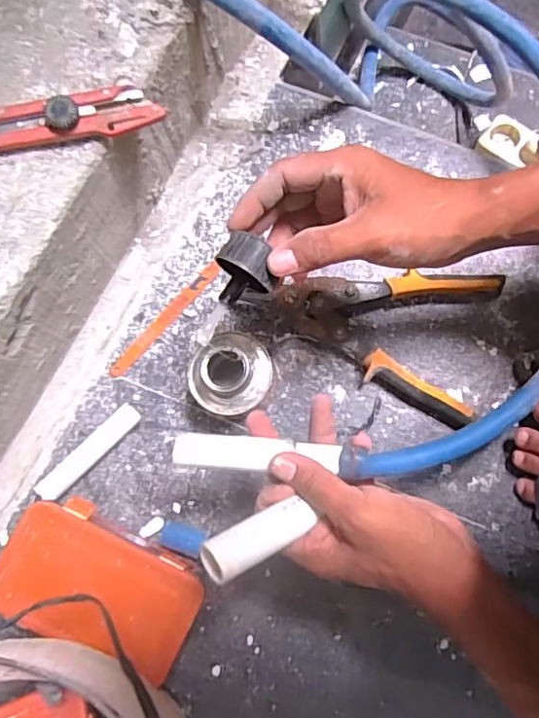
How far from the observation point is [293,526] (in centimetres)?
35.9

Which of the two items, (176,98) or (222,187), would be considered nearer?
(176,98)

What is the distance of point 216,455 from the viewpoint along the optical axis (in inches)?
14.87

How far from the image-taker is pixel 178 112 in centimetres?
48.8

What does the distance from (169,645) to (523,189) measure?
15.13 inches

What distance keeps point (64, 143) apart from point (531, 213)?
32.1 cm

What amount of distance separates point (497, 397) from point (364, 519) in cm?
21.7

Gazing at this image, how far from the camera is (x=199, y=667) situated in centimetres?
46.5

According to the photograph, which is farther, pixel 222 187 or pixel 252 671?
pixel 222 187

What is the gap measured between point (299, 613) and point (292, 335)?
23.2 centimetres

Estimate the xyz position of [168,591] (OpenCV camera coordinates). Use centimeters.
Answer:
(-6.8, 16.5, 41.5)

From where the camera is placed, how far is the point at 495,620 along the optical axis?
32.0cm

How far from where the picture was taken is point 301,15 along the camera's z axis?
56.4cm

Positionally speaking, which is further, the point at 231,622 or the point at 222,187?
the point at 222,187

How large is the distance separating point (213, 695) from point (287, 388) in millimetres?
250

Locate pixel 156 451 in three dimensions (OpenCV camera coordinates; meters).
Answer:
(-0.094, 0.079, 0.500)

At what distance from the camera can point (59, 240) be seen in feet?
1.381

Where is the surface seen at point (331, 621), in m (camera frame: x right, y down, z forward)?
(0.054, 0.214, 0.466)

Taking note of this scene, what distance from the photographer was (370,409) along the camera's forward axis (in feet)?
1.618

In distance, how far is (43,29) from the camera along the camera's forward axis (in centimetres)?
42.2

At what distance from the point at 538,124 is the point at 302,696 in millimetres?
737
